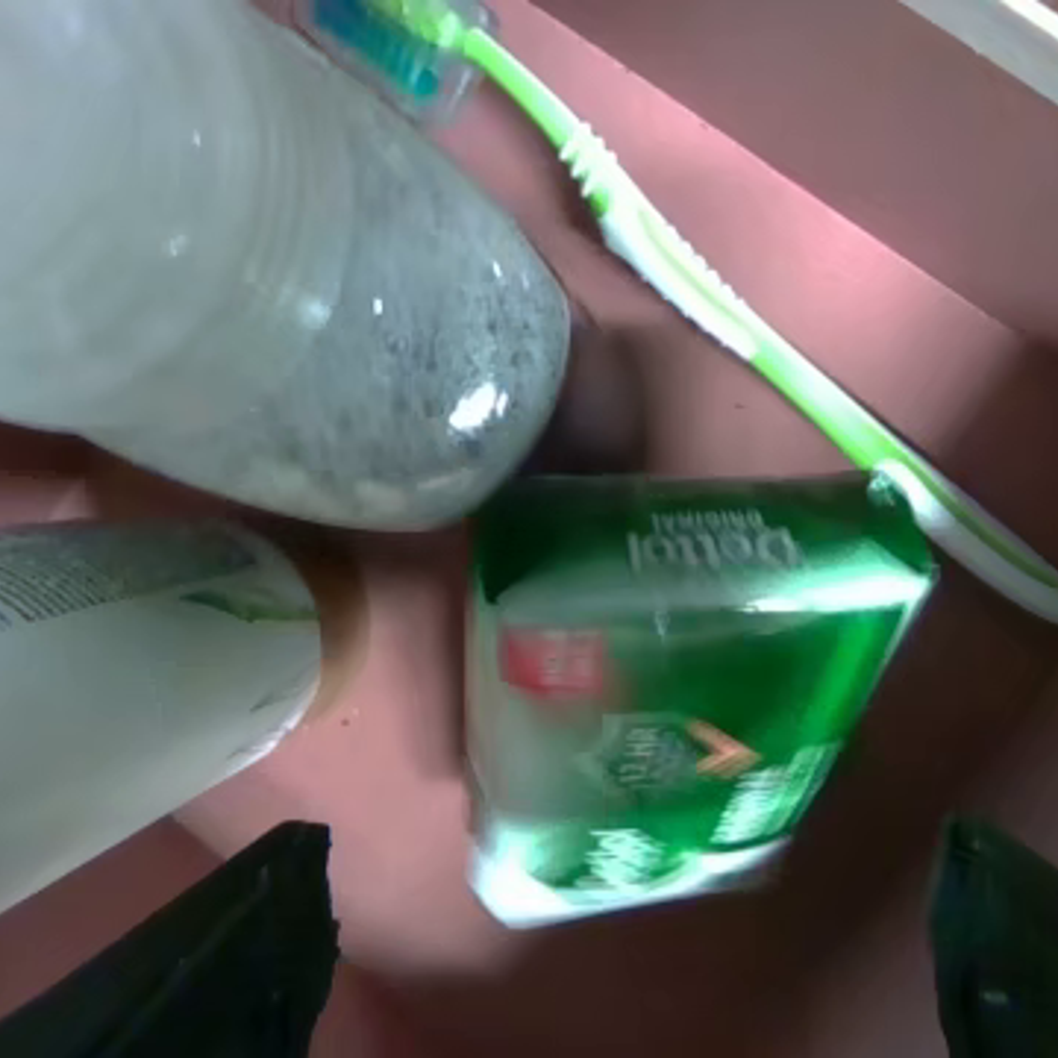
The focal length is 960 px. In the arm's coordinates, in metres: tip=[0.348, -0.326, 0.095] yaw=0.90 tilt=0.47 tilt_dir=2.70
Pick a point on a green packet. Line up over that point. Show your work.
Green packet: pixel (697, 606)
Going straight down, the gripper lands at: (661, 696)
Offset right in the image ≈ 0.009 m
Offset up in the image ≈ 0.024 m
Image right, in the arm's axes = (cos(yaw), sin(yaw)) = (cos(0.90), sin(0.90)) = (0.622, 0.783)
Image up, in the arm's axes = (-sin(yaw), cos(yaw)) = (-0.783, 0.622)
Move = offset right * image right + offset up * image up = 0.009 * (0.622, 0.783) + 0.024 * (-0.783, 0.622) = (-0.013, 0.022) m
Goal = tip + move = (0.348, -0.326) + (-0.013, 0.022) = (0.335, -0.304) m
Length of the move = sqrt((-0.013)^2 + 0.022^2) = 0.026 m
Lined up before moving (within 0.02 m)? 0.026 >= 0.02, so no
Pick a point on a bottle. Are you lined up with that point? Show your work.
Bottle: pixel (121, 218)
Going straight down, the gripper lands at: (661, 696)
Offset right in the image ≈ -0.035 m
Offset up in the image ≈ 0.057 m
Image right, in the arm's axes = (cos(yaw), sin(yaw)) = (cos(0.90), sin(0.90)) = (0.622, 0.783)
Image up, in the arm's axes = (-sin(yaw), cos(yaw)) = (-0.783, 0.622)
Move = offset right * image right + offset up * image up = -0.035 * (0.622, 0.783) + 0.057 * (-0.783, 0.622) = (-0.066, 0.008) m
Goal = tip + move = (0.348, -0.326) + (-0.066, 0.008) = (0.282, -0.318) m
Length of the move = sqrt((-0.066)^2 + 0.008^2) = 0.066 m
Lined up (within 0.02 m)? 0.066 >= 0.02, so no
